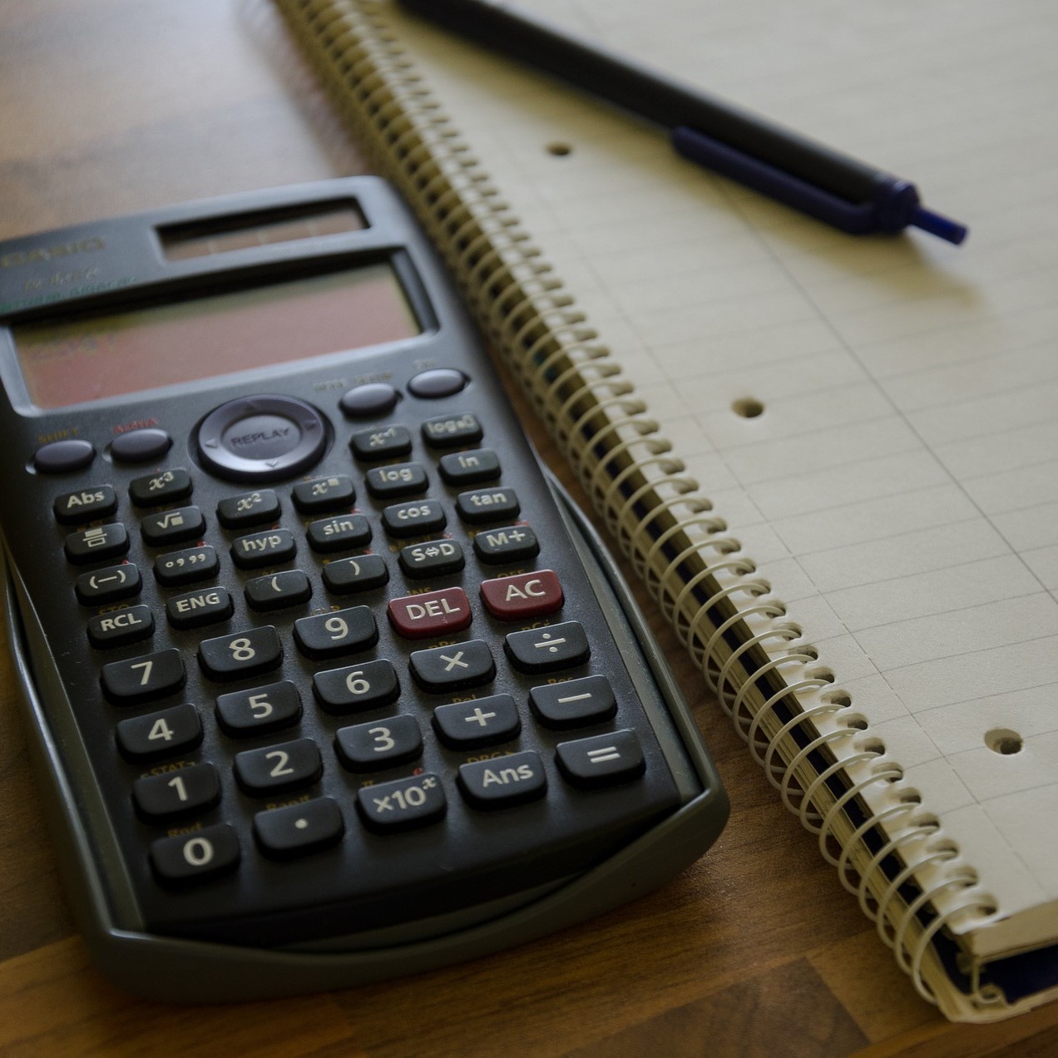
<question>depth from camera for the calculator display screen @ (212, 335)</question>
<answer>Around 29.4 cm.</answer>
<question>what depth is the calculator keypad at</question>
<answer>Maybe 24.8 cm.</answer>
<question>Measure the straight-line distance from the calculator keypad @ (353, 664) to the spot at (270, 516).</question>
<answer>It comes to 2.9 cm.</answer>
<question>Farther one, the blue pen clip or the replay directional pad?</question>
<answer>The blue pen clip is the more distant one.</answer>
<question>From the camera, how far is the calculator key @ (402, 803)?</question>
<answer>About 23.4 cm from the camera.</answer>
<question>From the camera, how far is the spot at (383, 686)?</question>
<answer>Maybe 24.4 cm.</answer>
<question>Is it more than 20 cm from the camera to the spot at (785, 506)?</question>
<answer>Yes</answer>
